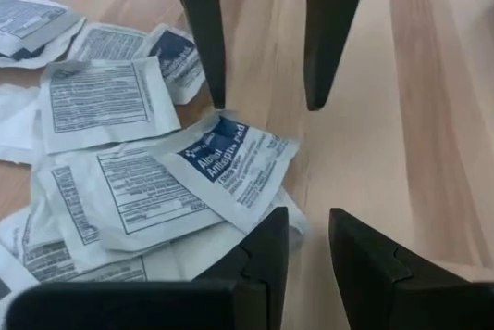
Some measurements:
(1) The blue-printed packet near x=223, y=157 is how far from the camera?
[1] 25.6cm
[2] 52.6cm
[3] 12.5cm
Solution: [3]
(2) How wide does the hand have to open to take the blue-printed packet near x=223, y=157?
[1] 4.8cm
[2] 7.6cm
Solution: [1]
